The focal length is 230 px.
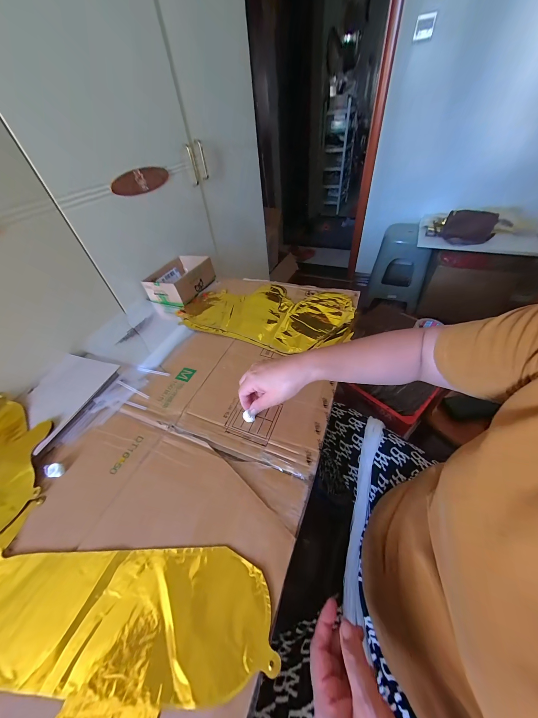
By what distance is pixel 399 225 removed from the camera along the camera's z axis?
189.7 cm

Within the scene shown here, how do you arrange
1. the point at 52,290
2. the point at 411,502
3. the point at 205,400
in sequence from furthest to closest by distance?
the point at 52,290, the point at 205,400, the point at 411,502

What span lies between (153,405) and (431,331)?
19.08 inches

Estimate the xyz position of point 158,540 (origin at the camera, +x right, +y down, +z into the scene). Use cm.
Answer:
(-13.9, 22.8, 29.3)

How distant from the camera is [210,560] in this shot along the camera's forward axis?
274mm

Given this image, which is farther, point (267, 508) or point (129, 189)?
point (129, 189)

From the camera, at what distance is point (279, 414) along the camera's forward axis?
0.404m

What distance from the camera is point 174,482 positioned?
33.6cm

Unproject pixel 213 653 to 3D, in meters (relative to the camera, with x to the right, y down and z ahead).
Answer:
(-0.054, 0.285, 0.226)

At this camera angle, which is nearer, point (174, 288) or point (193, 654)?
point (193, 654)

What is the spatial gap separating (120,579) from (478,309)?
2.440 metres

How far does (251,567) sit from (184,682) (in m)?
0.099

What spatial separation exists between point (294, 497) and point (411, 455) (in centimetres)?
33.4

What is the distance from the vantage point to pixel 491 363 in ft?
0.823

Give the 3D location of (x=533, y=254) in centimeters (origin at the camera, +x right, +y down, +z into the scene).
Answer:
(165.9, -65.8, 146.7)

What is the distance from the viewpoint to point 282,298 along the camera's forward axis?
661 millimetres

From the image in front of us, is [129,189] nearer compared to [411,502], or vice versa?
[411,502]

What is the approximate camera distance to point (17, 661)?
235 mm

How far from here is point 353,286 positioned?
225.6cm

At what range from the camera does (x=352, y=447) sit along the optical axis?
1.868 ft

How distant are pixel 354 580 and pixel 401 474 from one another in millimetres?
207

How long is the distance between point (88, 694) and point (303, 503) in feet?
0.865

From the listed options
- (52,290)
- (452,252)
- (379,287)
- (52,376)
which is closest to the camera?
(52,376)
